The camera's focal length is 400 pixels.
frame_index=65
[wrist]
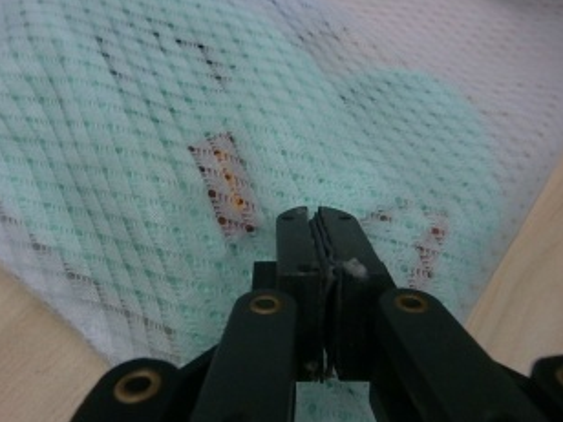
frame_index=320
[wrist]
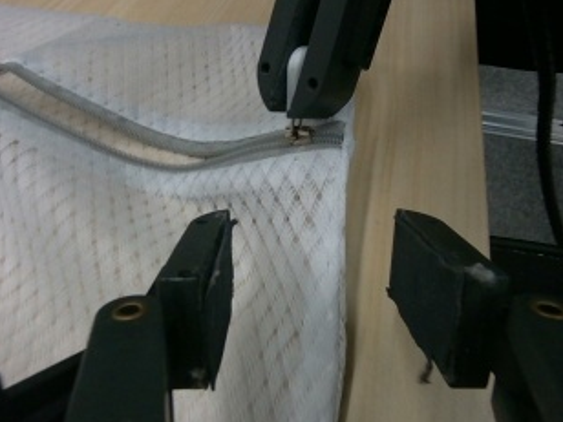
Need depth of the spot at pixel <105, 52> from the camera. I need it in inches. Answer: 7.9
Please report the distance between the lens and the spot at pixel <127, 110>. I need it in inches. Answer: 7.0
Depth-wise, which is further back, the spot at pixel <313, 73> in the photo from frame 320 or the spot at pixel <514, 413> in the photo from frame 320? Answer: spot at pixel <313, 73> in the photo from frame 320
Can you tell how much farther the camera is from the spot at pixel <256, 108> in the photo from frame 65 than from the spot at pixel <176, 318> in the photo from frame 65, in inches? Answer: 1.7
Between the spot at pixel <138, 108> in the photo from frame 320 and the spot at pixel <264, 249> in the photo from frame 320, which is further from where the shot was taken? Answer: spot at pixel <138, 108> in the photo from frame 320
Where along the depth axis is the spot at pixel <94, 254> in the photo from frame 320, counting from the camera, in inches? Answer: 5.2
